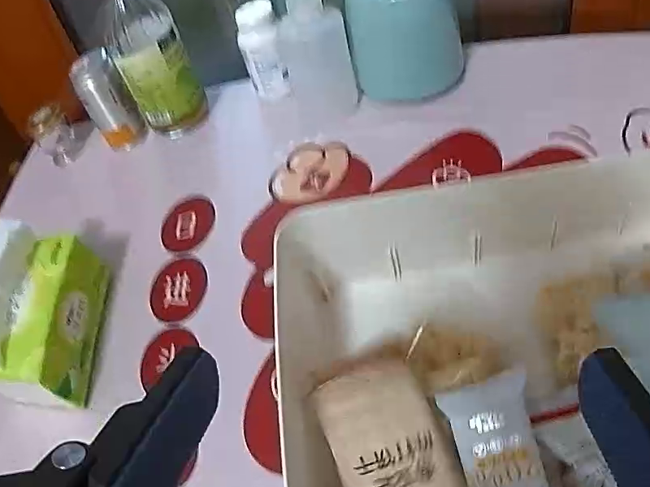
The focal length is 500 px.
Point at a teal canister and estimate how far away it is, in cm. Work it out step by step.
Pixel: (406, 49)
Endpoints: (348, 32), (455, 12)
Apparent size = √((455 − 348)² + (32 − 12)²) = 109 px
Real size ≈ 10.0 cm
Depth = focal length × real size / apparent size = 500 × 10.0 / 109 = 45.9 cm
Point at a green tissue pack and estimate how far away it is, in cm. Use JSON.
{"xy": [32, 298], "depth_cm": 31.2}
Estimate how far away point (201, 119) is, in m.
0.513
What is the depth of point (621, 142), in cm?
42.9
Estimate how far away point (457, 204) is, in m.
0.318
